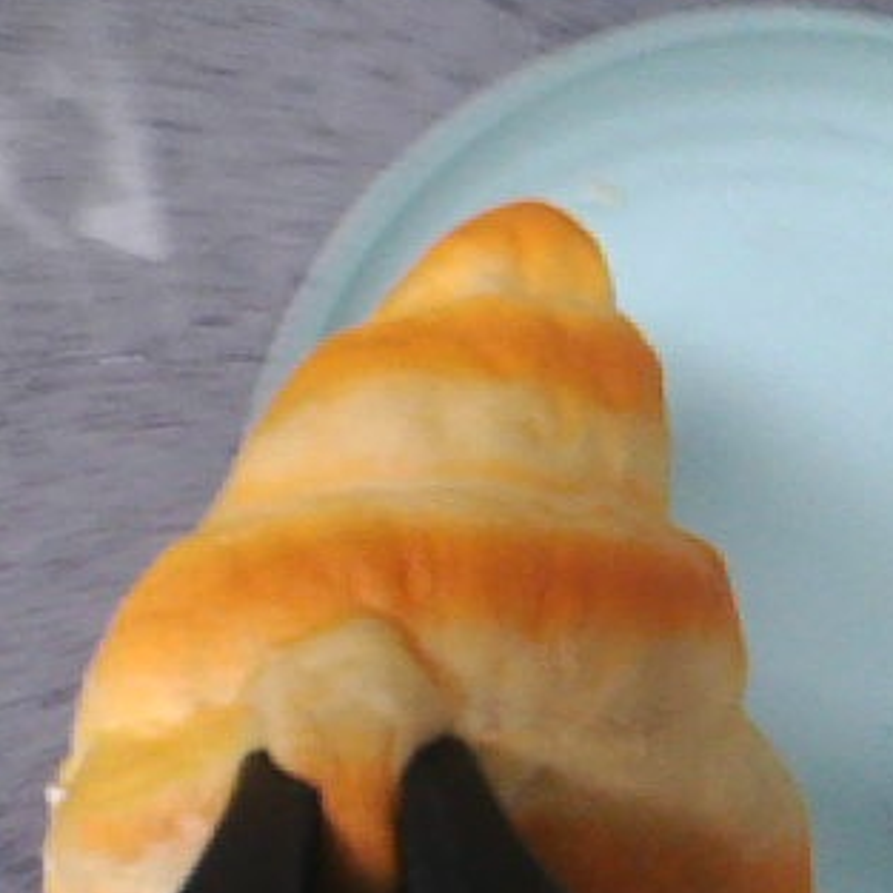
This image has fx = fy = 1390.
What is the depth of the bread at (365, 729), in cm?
12.3
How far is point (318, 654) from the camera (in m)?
0.115
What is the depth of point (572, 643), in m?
0.116
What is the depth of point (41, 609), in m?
0.247
